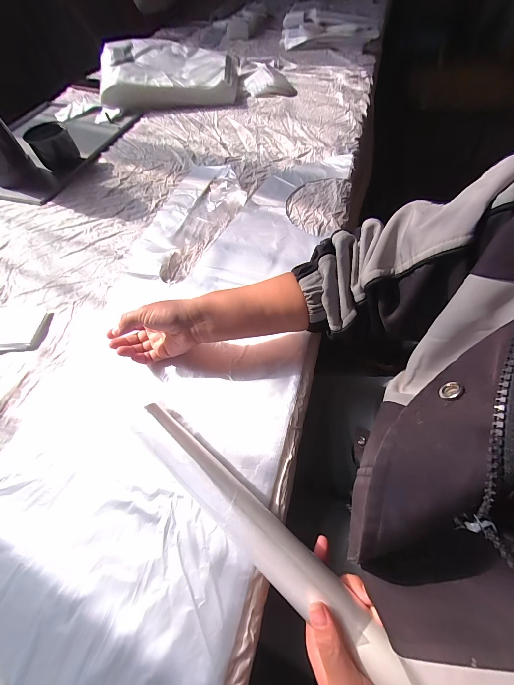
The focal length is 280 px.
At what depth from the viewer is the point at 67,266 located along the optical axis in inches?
19.08

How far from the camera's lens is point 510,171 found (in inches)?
8.05

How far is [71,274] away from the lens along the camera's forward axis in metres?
0.47

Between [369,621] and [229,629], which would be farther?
[229,629]

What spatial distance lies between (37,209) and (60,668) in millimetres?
710

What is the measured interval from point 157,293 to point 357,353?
1.257ft

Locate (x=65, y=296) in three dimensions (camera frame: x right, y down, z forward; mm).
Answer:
(-308, -75, 448)

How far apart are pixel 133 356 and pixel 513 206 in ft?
1.27

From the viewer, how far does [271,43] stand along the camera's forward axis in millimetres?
1149

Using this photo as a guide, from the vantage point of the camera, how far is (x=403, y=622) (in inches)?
6.88

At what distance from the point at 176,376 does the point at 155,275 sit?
0.18 metres

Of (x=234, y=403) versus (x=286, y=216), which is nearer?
(x=234, y=403)

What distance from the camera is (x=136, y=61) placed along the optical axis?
806 mm

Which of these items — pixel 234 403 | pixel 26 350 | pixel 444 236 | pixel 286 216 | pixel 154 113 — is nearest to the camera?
pixel 444 236

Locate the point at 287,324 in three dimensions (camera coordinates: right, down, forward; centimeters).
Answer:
(3.6, -2.1, 33.1)

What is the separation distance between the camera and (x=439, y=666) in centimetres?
14.8

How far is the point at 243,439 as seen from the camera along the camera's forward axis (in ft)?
1.06

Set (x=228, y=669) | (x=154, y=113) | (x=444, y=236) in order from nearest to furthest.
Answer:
(x=444, y=236)
(x=228, y=669)
(x=154, y=113)

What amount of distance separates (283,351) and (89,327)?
0.29m

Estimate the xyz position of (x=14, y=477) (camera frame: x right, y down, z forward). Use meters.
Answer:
(-0.270, 0.151, 0.312)

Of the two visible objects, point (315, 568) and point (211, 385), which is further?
point (211, 385)

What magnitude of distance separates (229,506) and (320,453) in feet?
0.77

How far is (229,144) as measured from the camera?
2.197 feet
